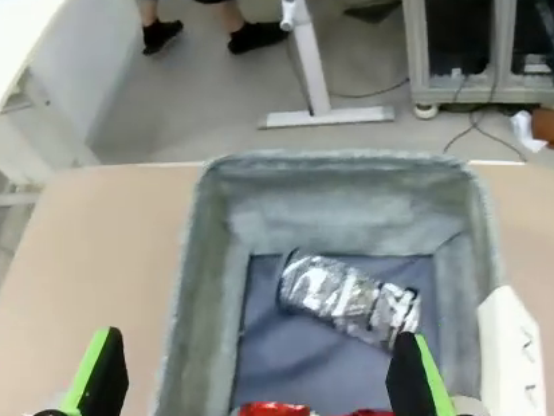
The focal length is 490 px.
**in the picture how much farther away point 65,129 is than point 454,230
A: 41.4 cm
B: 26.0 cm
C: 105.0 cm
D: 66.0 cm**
D

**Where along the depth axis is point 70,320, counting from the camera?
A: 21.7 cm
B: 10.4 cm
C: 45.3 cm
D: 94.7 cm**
C

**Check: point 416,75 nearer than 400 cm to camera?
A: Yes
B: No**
A

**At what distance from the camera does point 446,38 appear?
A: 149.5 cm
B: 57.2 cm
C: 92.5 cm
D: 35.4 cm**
A

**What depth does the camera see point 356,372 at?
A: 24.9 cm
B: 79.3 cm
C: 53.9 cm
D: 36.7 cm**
D

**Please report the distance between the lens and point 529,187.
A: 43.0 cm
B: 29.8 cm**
A

